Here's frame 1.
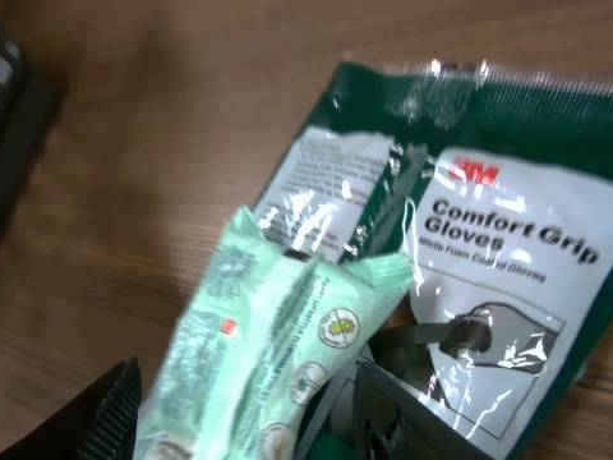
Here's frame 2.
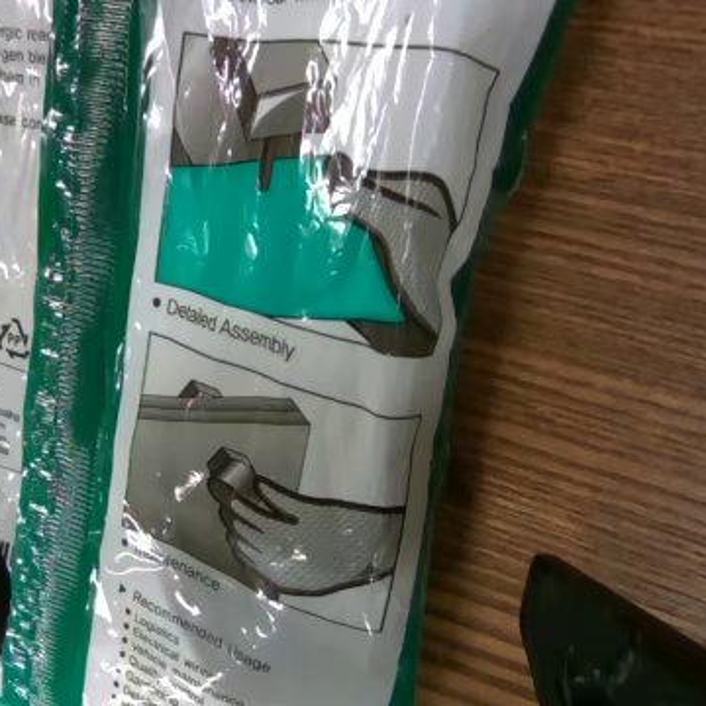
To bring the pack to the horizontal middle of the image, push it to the right.
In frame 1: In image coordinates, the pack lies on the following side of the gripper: right.
